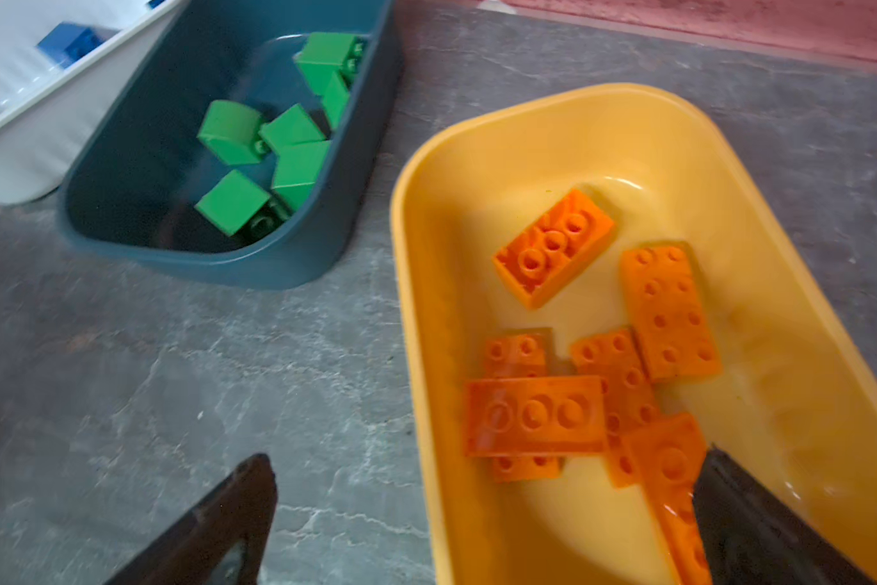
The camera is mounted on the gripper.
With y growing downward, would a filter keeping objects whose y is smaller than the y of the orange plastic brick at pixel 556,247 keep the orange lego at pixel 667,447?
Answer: no
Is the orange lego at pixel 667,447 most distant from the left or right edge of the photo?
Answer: left
